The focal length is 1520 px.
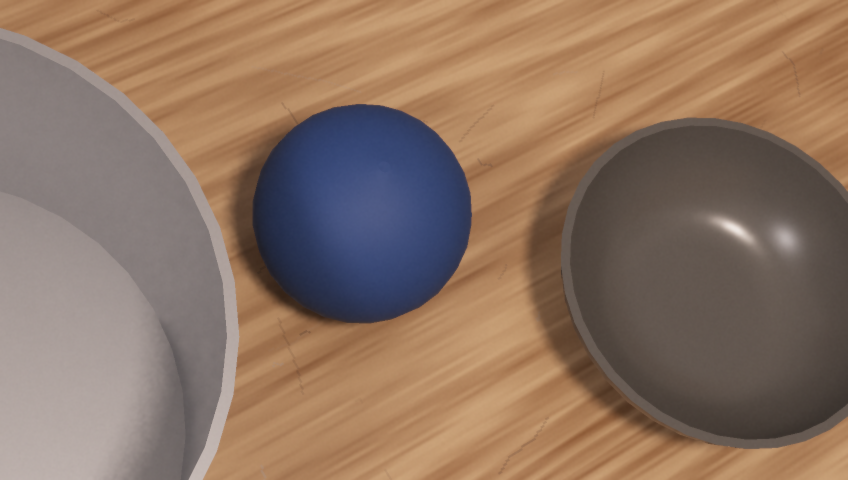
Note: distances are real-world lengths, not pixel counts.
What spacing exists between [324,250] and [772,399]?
16.3 cm

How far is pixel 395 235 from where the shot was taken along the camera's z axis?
1.416 feet

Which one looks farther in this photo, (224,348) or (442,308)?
(442,308)

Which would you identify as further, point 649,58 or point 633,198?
point 649,58

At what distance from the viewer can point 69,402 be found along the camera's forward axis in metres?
0.450

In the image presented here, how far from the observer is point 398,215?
0.431m

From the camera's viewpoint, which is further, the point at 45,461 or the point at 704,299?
the point at 704,299

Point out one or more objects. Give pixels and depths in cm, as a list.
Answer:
- ball (362, 213): 42.9 cm

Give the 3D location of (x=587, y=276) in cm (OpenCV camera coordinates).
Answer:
(5.3, 1.2, 49.6)

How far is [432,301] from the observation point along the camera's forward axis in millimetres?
493

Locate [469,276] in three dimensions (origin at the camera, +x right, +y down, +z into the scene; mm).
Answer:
(15, 12, 500)

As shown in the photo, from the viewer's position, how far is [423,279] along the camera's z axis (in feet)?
1.453

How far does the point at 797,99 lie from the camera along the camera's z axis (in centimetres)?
55.7

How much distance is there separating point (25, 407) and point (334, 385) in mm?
94

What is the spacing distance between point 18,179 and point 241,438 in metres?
0.104

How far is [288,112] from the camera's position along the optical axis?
20.00 inches

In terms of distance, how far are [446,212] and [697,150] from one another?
0.372ft

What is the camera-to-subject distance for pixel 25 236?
0.466m
